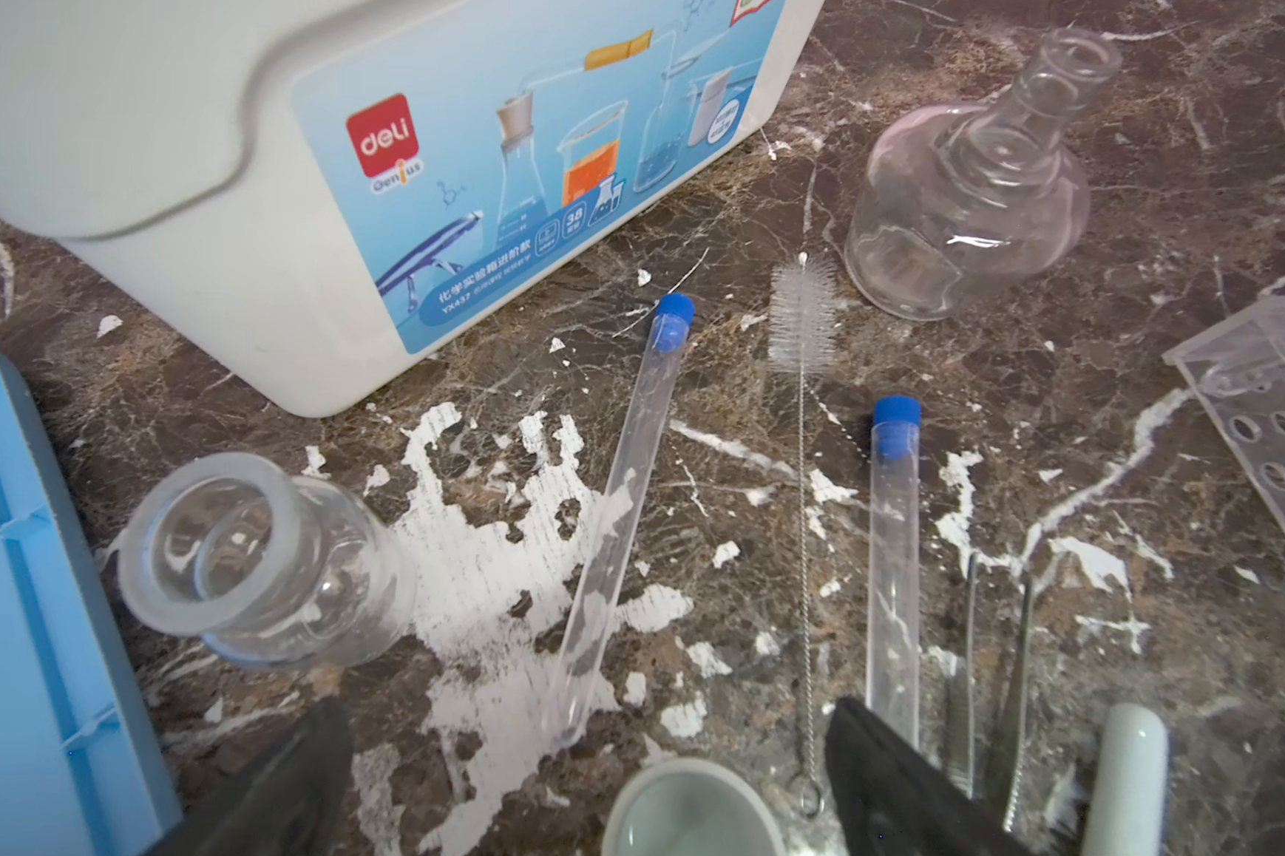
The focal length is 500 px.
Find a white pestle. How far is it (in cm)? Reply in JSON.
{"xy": [1121, 798], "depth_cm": 14.6}
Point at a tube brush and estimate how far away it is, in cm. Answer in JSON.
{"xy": [804, 321], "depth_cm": 20.2}
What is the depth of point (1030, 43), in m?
0.302
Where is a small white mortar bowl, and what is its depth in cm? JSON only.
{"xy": [691, 820], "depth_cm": 12.8}
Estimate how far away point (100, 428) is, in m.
0.193
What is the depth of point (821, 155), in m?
0.261
